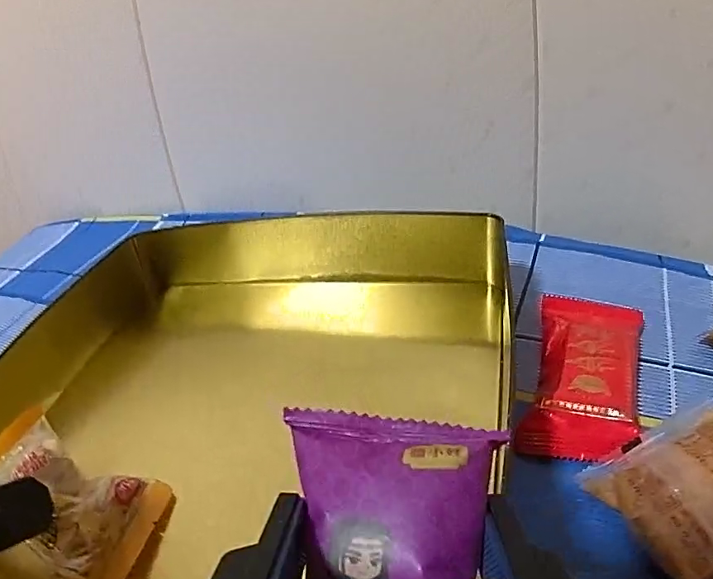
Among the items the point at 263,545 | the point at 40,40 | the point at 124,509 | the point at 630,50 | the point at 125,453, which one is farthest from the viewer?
the point at 40,40

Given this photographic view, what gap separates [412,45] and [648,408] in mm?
319

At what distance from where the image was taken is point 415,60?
383 mm

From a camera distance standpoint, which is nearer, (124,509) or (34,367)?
(124,509)

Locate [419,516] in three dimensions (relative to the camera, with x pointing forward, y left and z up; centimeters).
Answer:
(9.6, -1.3, -4.7)

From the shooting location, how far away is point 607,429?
192mm

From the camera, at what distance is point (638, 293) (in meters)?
0.294

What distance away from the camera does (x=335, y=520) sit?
0.100 metres

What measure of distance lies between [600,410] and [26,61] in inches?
29.95

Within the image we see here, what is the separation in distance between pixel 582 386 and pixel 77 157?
654 millimetres

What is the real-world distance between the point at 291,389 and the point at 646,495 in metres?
0.180

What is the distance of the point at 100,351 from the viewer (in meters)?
0.324

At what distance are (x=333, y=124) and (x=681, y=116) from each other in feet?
0.958

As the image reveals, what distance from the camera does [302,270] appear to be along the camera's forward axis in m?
0.351

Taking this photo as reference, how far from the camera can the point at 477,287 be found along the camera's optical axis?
318 mm

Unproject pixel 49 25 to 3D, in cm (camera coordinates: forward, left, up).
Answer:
(49.5, 39.0, 35.4)

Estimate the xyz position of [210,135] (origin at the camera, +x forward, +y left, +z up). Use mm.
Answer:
(499, 152, 165)

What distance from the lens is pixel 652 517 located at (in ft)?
0.472

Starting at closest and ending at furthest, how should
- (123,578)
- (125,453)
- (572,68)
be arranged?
1. (123,578)
2. (125,453)
3. (572,68)

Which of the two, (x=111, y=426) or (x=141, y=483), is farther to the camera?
(x=111, y=426)

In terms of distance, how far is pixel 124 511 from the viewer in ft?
0.609

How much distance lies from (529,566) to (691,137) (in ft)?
1.204

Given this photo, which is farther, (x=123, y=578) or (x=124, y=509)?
(x=124, y=509)
